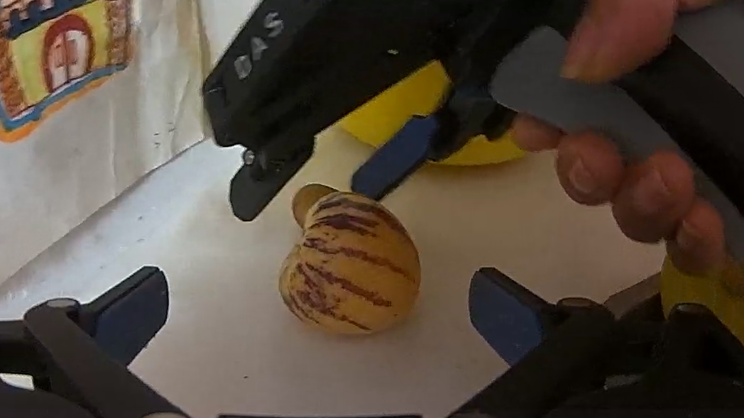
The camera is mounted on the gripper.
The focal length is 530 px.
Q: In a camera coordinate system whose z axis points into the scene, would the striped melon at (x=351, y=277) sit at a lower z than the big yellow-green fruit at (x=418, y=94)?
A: Yes
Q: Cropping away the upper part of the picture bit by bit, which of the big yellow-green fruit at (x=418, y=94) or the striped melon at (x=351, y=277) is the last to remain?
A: The striped melon
